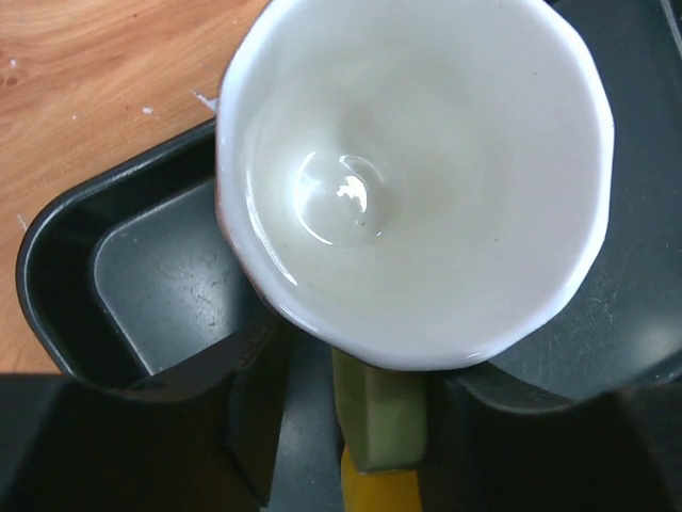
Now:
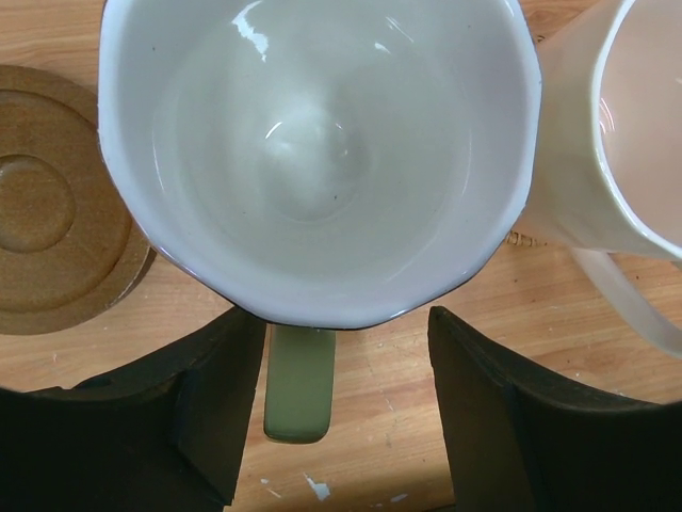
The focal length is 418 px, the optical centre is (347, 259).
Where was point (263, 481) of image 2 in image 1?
[146, 110]
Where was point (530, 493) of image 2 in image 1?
on the gripper
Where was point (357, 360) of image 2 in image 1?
out of view
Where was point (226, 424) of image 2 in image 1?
on the gripper
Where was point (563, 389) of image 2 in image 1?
on the gripper
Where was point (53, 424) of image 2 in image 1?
on the gripper
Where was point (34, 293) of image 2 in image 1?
out of view
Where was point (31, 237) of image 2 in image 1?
out of view
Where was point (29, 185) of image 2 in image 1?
out of view
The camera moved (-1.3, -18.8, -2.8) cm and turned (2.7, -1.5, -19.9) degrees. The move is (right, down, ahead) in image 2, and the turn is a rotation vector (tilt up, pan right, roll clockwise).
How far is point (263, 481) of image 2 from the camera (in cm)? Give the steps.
Match in image 1: (146, 110)
Lens distortion: small
Without the rotation = (146, 110) rotated by (-2.7, 1.5, 19.9) degrees = (220, 77)
Disparity in y = 77 - 481 = -404 px
Pixels from centre = 77 - 259 = -182 px
Depth = (focal length × move down - pixels from centre × move ahead) / disparity = (418 × (-18.8) - (-182) × (-2.8)) / (-404) = (-7858.4 - 509.6) / (-404) = -8368 / (-404) = 20.7 cm
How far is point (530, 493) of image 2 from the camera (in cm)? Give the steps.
Match in image 1: it moves with the camera, so can't triangulate
Depth by eye ≈ 6.8 cm
